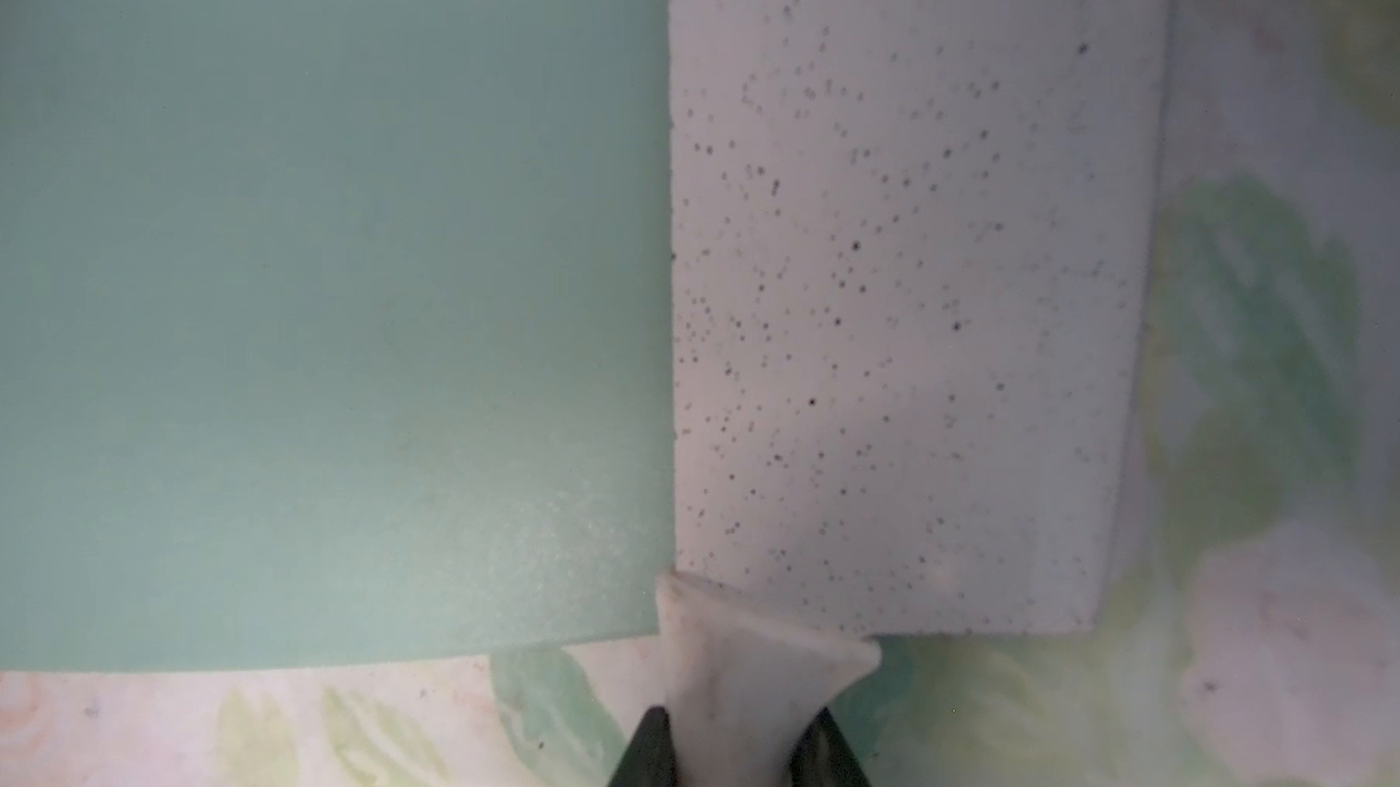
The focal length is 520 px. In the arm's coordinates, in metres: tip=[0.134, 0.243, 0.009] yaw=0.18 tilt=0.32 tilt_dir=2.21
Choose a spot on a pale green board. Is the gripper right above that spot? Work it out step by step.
Pale green board: pixel (328, 434)
Going straight down, the gripper lands at: (723, 720)
Gap right in the image ≈ -0.072 m
Gap up in the image ≈ 0.049 m
Image right, in the arm's axes = (cos(yaw), sin(yaw)) = (cos(0.18), sin(0.18)) = (0.984, 0.179)
Image up, in the arm's axes = (-sin(yaw), cos(yaw)) = (-0.179, 0.984)
Move = gap right * image right + gap up * image up = -0.072 * (0.984, 0.179) + 0.049 * (-0.179, 0.984) = (-0.080, 0.035) m
New position = tip + move = (0.134, 0.243) + (-0.080, 0.035) = (0.054, 0.278) m
Length of the move = sqrt((-0.080)^2 + 0.035^2) = 0.087 m
Lined up (within 0.02 m)? 0.087 >= 0.02, so no
